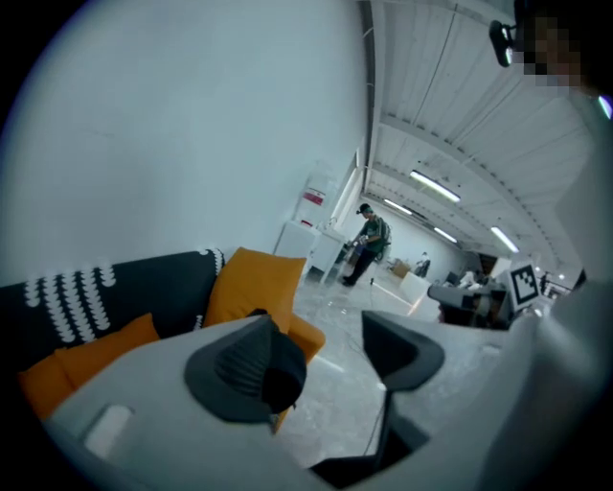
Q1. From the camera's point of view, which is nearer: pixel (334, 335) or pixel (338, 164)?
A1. Pixel (334, 335)

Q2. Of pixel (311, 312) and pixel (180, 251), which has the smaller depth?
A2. Pixel (180, 251)

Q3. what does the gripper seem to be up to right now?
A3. It seems to be holding or reaching for a dark ribbed object near the sofa, but the exact task isn't clear.

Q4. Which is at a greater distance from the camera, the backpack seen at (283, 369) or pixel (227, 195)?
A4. Pixel (227, 195)

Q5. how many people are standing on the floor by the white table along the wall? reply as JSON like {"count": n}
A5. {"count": 1}

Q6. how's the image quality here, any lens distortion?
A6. strong fisheye distortion, dark corners, a bit soft

